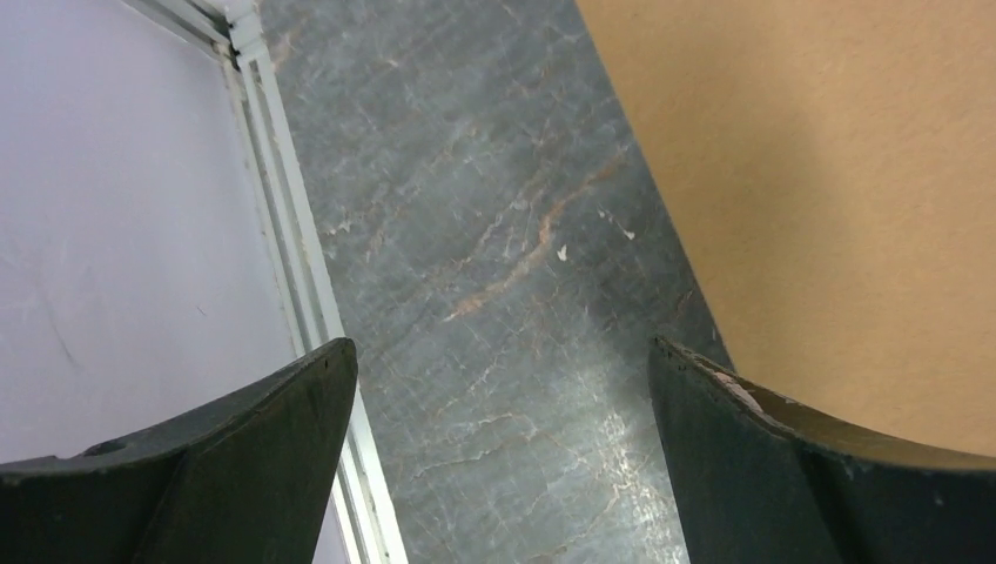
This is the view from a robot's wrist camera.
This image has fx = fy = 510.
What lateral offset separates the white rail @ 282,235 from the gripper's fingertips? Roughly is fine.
19 centimetres left

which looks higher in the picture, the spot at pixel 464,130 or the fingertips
the spot at pixel 464,130

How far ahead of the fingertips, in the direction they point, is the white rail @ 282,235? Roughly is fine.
about 23 centimetres

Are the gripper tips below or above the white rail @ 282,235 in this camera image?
below

